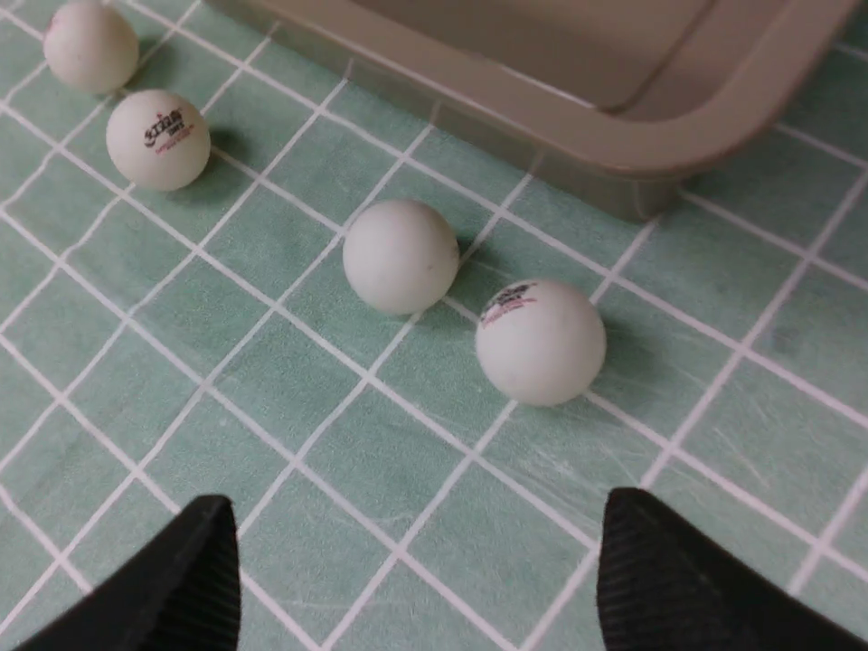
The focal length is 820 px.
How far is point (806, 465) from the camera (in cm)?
24.3
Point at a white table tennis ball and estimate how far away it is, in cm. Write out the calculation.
Position in the image: (538, 328)
Edge pixels: (476, 342), (605, 342)
Size in the image = 605 - 476 = 129 px
Actual size: about 3.9 cm
Distance = focal length * actual size / size in the image = 820 * 3.9 / 129 = 24.8 cm
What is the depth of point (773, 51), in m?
0.197
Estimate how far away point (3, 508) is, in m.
0.308
